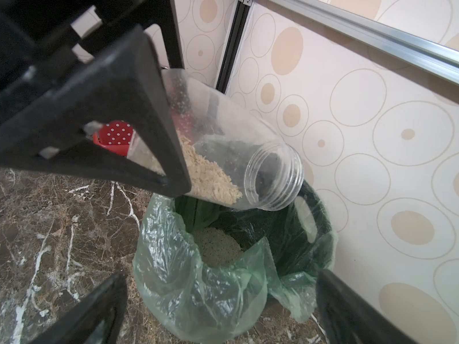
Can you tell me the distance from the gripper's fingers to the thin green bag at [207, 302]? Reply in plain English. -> The distance from the fingertips to the thin green bag is 5.4 centimeters.
